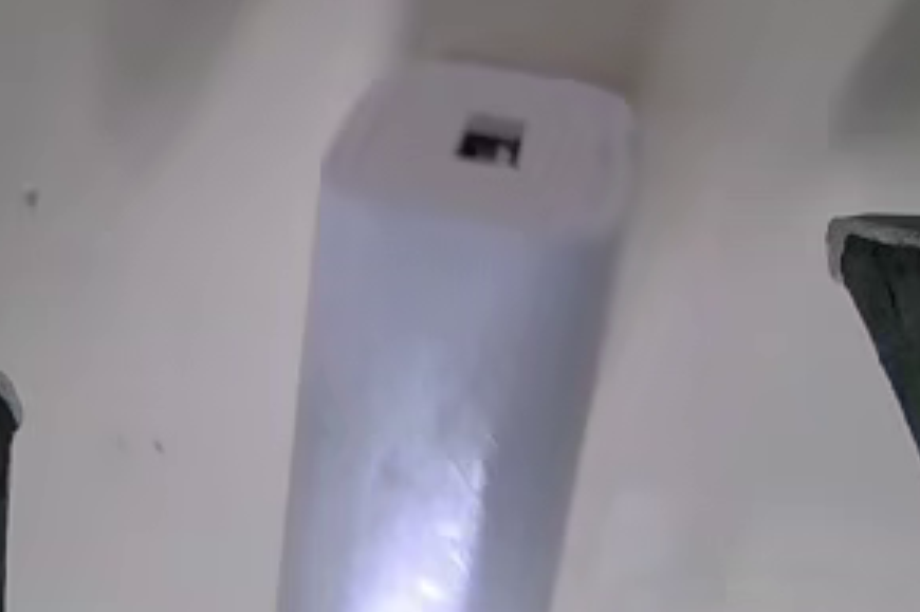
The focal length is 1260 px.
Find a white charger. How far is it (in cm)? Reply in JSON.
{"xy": [458, 394], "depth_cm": 9.2}
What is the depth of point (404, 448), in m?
0.094
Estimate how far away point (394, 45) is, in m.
0.118
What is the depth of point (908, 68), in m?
0.108
